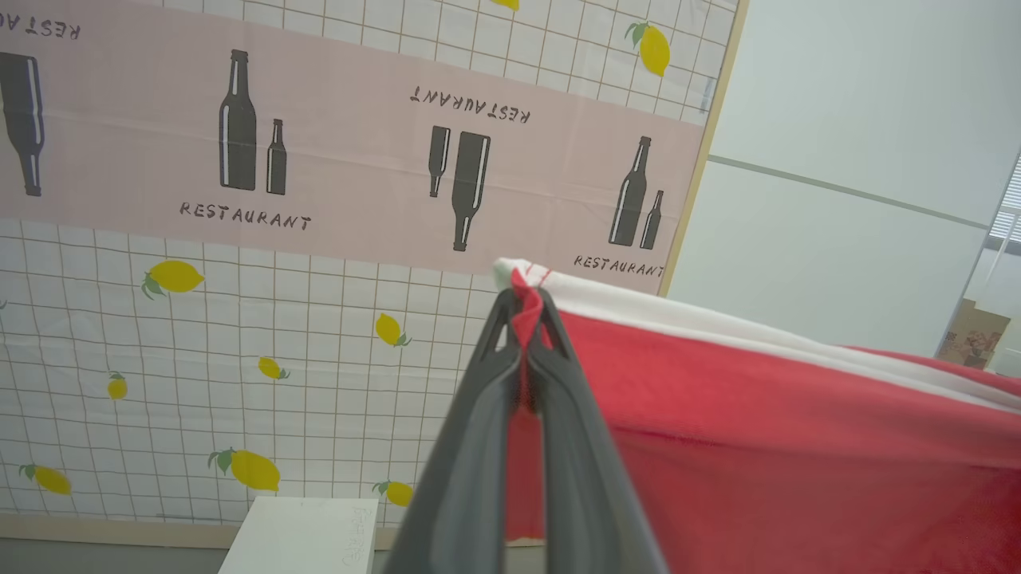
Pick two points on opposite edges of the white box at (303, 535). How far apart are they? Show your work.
Real size ~ 22.4 cm
Edge pixels: (237, 535), (375, 535)
Size in the image = 375 - 237 = 138 px
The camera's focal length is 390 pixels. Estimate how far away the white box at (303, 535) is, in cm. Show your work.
Depth = focal length * real size / size in the image = 390 * 22.4 / 138 = 63.3 cm
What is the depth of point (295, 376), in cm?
63.1
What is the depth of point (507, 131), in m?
0.58
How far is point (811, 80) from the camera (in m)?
0.88
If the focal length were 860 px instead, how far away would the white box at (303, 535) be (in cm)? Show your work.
Depth = focal length * real size / size in the image = 860 * 22.4 / 138 = 139.6 cm
